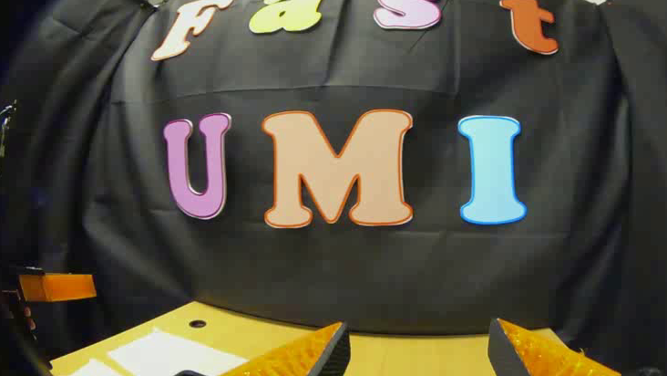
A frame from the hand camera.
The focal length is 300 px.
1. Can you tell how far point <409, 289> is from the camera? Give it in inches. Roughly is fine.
25 in
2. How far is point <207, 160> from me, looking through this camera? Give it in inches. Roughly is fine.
28 in
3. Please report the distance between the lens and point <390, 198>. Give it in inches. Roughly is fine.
25 in
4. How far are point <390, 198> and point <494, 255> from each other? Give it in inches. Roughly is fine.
11 in
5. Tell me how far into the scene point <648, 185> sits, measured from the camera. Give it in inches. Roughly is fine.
17 in
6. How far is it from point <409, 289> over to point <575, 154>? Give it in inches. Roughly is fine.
23 in
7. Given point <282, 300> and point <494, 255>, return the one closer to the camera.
point <494, 255>
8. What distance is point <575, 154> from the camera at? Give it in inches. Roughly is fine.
22 in
